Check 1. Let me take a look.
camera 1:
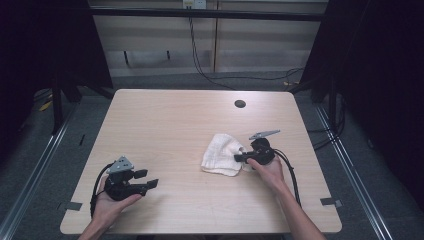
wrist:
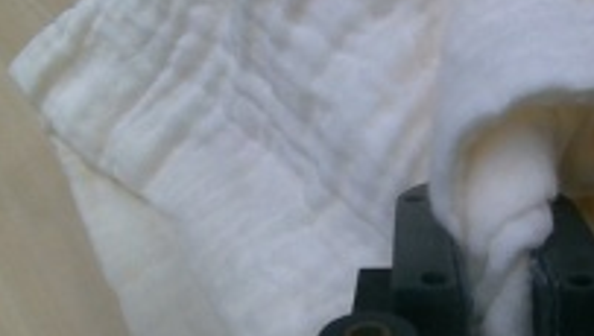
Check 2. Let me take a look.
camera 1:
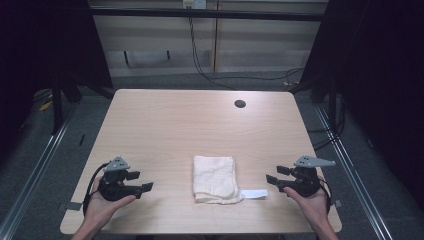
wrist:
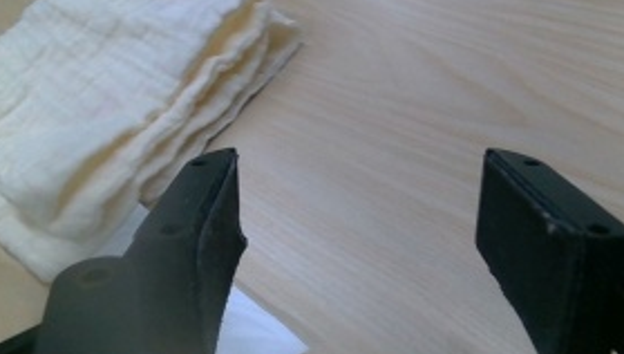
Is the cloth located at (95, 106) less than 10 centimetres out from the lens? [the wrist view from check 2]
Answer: No
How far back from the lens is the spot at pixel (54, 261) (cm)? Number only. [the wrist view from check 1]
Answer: 16.7
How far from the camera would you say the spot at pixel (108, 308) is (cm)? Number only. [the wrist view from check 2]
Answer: 6.2
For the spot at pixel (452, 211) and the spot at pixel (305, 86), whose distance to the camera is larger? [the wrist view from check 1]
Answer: spot at pixel (305, 86)
